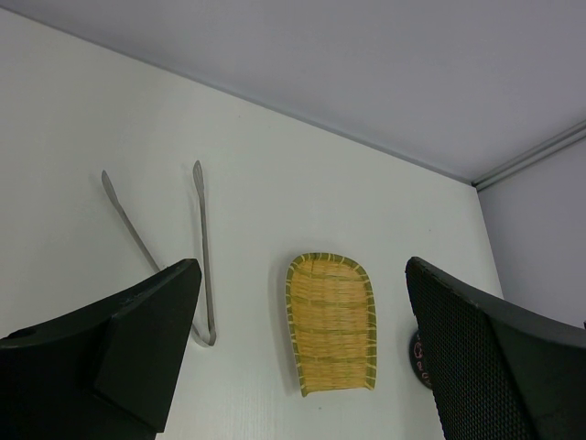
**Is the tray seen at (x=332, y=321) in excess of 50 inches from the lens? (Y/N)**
N

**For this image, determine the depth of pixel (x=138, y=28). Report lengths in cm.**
Looks like 57.5 centimeters.

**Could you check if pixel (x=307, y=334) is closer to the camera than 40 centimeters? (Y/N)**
N

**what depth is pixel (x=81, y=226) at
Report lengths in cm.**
Pixel (x=81, y=226) sits about 46.2 centimeters away.

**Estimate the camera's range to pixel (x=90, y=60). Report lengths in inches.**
Its depth is about 22.2 inches.

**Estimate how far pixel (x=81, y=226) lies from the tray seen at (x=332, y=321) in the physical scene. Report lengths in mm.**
Straight line: 393 millimeters.

